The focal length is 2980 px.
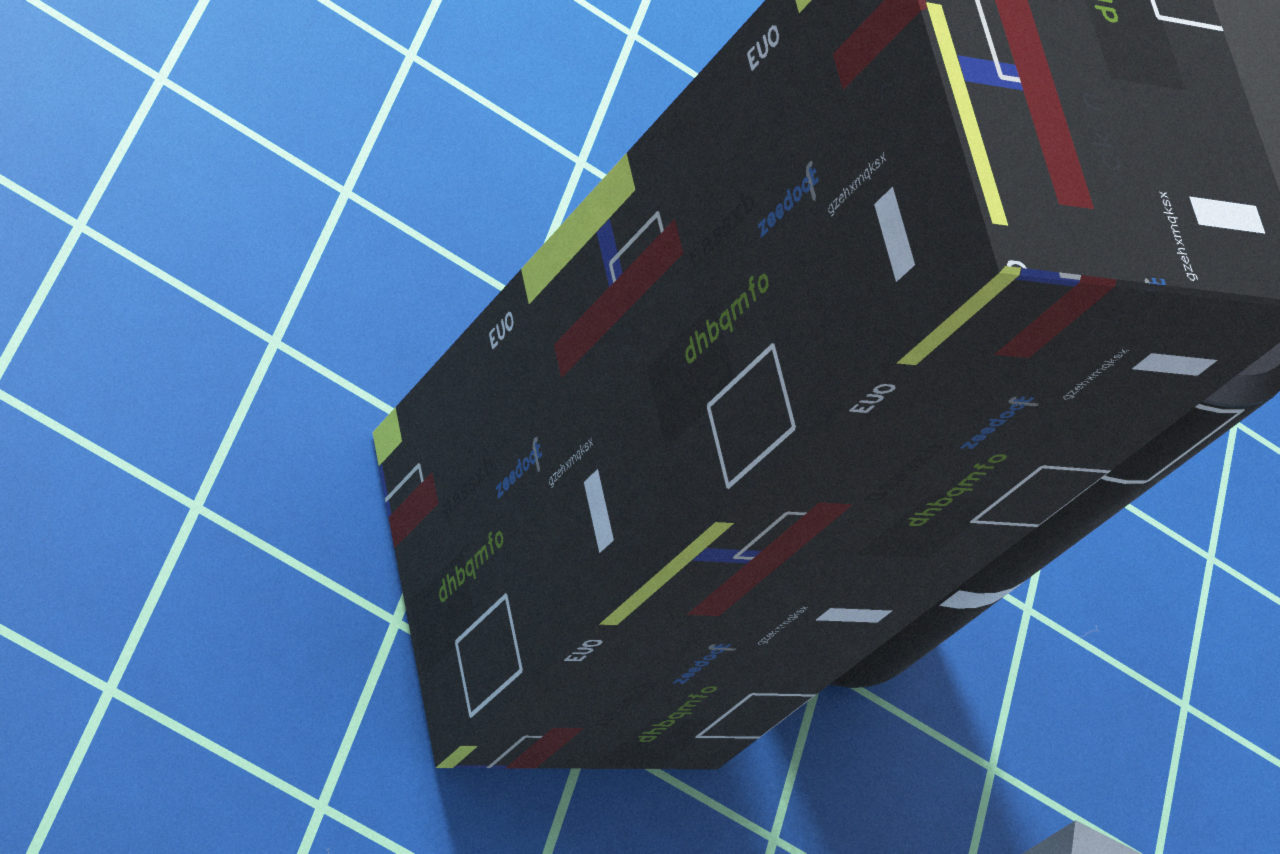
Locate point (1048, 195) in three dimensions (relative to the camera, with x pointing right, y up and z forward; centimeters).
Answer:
(6.2, 3.5, 45.2)

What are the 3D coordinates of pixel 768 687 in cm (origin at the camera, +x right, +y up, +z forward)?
(2.5, -5.0, 57.4)

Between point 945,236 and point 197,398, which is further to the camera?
point 197,398

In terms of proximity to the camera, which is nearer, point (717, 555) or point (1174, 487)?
point (717, 555)

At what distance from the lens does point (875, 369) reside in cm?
46.4

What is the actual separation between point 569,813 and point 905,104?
0.611 feet

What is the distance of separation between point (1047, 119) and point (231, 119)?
0.226m

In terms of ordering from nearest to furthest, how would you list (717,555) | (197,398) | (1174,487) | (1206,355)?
1. (1206,355)
2. (717,555)
3. (197,398)
4. (1174,487)

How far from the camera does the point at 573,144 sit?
678 millimetres

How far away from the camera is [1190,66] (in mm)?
487

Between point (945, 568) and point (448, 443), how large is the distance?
10.4 centimetres

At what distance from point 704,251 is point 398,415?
0.112 m

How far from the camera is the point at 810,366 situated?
18.83 inches

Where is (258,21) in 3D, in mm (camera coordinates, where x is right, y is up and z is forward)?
(-83, 88, 647)

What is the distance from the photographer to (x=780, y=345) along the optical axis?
0.486 m

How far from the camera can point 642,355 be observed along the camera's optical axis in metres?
0.522

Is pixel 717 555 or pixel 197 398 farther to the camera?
pixel 197 398

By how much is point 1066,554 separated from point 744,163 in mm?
225

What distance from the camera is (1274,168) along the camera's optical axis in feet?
2.659

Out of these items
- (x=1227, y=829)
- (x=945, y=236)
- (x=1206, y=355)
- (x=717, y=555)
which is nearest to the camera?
(x=945, y=236)

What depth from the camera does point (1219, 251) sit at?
467mm

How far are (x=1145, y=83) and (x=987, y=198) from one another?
49 millimetres

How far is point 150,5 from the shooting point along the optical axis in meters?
0.634
